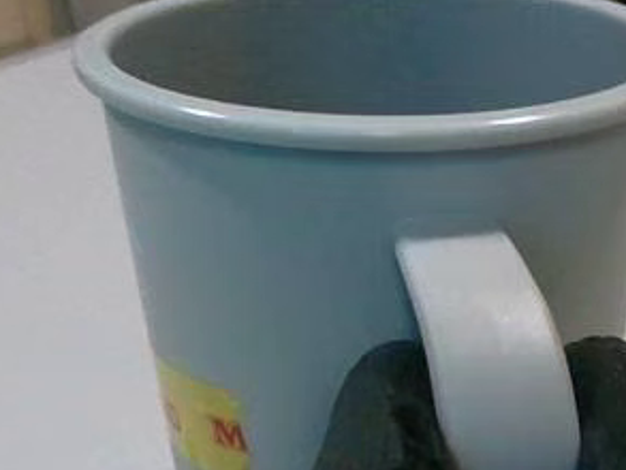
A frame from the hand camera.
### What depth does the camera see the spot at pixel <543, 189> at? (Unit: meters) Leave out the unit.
0.091

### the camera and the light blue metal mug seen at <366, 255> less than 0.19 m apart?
Yes.

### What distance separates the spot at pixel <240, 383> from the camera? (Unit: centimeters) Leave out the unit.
11.3

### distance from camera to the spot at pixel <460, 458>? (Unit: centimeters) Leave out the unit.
7.1

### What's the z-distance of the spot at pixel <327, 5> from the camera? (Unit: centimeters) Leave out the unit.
15.8

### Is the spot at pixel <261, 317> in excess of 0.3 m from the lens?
No.

